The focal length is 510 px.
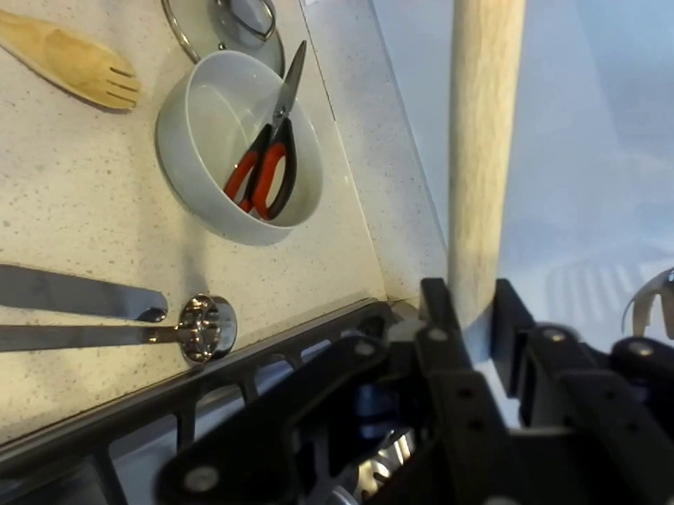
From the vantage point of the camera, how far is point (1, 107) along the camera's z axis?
0.382m

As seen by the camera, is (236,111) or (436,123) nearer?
(236,111)

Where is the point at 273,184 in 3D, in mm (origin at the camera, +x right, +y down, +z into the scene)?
(-62, -67, 511)

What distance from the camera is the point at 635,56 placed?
534 mm

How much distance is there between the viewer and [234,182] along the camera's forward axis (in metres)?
0.517

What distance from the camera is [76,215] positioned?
0.403m

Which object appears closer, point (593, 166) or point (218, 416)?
point (218, 416)

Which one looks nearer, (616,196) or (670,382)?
(670,382)

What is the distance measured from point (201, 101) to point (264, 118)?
70 millimetres

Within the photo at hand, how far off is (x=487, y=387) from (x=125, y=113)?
0.446 metres

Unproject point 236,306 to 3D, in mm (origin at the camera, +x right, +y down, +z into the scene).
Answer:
(-97, 53, 504)

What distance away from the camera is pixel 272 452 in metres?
0.088

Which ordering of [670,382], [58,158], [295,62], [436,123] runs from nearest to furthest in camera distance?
[670,382], [58,158], [295,62], [436,123]

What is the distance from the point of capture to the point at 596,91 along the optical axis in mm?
558

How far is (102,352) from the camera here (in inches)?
15.47

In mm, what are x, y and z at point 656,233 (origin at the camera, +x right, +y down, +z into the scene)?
(347, -20, 540)

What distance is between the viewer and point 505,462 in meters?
0.074

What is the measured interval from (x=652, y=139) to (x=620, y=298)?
178mm

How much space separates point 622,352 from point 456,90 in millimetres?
74

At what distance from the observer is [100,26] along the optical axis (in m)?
0.465

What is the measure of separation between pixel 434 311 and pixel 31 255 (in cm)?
33.0

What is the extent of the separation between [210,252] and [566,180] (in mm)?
406

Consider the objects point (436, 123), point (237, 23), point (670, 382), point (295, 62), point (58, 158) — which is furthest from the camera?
point (436, 123)
